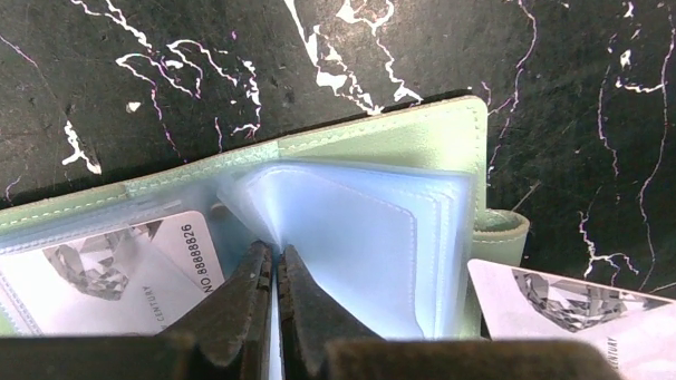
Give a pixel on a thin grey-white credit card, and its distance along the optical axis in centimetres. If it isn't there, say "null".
(620, 342), 11.4 centimetres
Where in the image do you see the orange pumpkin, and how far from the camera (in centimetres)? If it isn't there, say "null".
null
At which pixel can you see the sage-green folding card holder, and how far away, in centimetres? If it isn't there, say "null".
(375, 142), 13.4 centimetres
